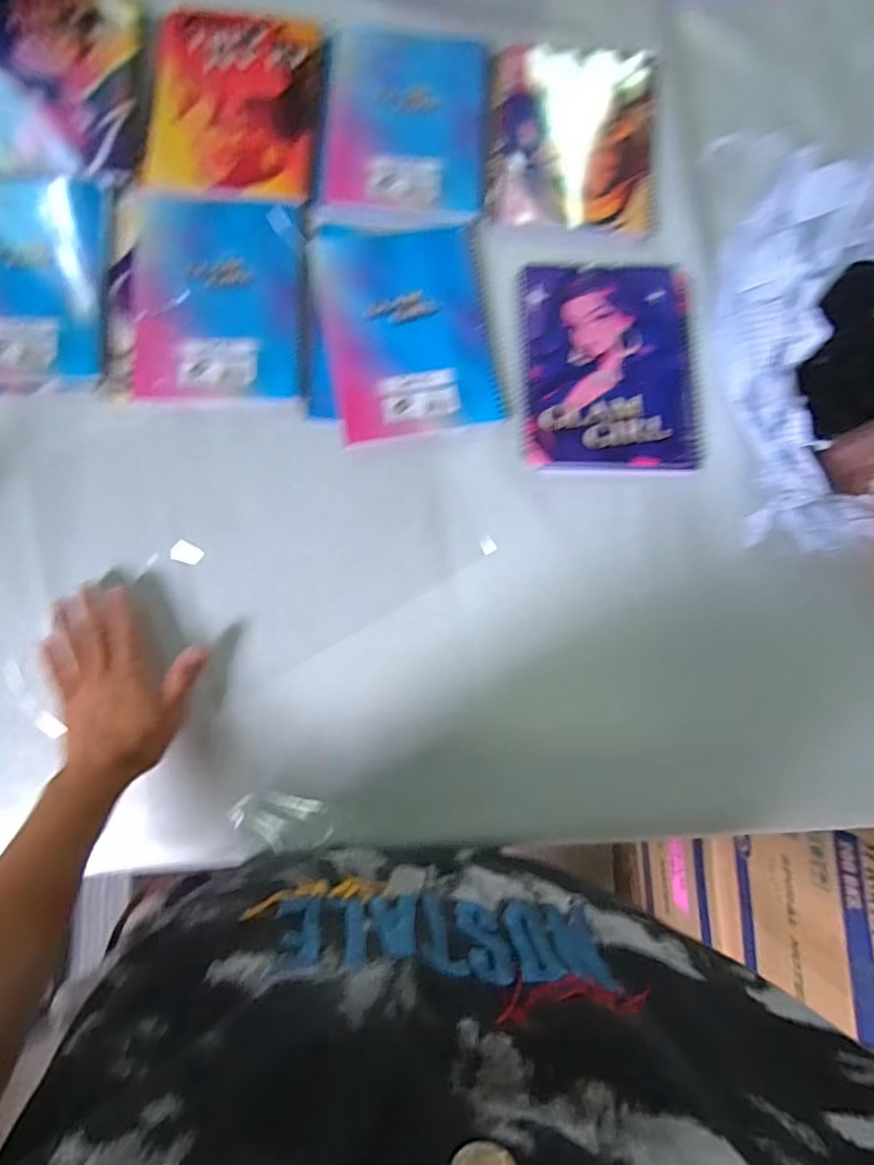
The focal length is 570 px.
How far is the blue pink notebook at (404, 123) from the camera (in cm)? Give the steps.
Endpoints: (405, 32), (406, 215)
Real span ≈ 17.6 cm
Apparent span = sqrt((406 - 405)^2 + (215 - 32)^2) = 183 px
Distance from the camera = focal length * real span / apparent span = 570 * 17.6 / 183 = 54.8 cm
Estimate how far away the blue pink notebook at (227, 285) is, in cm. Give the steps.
Endpoints: (217, 199), (217, 401)
Real span ≈ 18.3 cm
Apparent span = 401 - 199 = 202 px
Distance from the camera = focal length * real span / apparent span = 570 * 18.3 / 202 = 51.6 cm
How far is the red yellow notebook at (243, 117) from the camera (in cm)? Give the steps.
Endpoints: (243, 11), (222, 195)
Real span ≈ 17.6 cm
Apparent span = sqrt((243 - 222)^2 + (195 - 11)^2) = 185 px
Distance from the camera = focal length * real span / apparent span = 570 * 17.6 / 185 = 54.2 cm
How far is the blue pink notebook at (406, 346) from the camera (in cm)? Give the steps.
Endpoints: (379, 226), (418, 435)
Real span ≈ 19.4 cm
Apparent span = sqrt((418 - 379)^2 + (435 - 226)^2) = 213 px
Distance from the camera = focal length * real span / apparent span = 570 * 19.4 / 213 = 51.9 cm
